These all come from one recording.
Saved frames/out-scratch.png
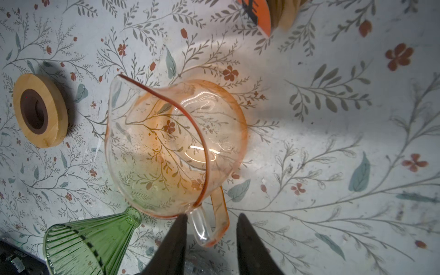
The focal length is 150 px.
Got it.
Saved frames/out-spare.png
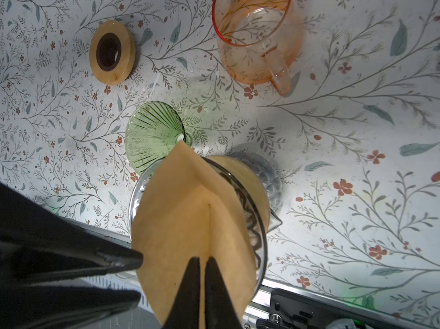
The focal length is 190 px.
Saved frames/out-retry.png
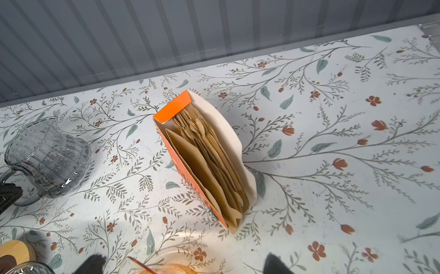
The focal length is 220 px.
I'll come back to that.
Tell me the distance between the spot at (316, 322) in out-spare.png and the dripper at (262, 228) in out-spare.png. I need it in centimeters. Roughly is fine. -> 23
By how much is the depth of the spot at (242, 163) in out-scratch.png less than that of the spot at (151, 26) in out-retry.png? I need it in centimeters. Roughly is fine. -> 26
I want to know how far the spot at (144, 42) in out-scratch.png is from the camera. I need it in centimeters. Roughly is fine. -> 18
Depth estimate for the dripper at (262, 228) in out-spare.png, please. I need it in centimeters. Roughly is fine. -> 12
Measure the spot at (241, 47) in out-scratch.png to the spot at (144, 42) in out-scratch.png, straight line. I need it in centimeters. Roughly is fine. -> 11
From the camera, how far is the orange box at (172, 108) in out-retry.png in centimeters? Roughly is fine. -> 25
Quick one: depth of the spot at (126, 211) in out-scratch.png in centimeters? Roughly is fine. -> 23
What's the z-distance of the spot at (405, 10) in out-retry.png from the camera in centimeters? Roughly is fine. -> 44
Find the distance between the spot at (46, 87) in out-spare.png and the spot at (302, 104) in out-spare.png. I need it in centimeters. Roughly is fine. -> 55
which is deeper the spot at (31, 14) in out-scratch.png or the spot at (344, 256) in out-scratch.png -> spot at (31, 14) in out-scratch.png
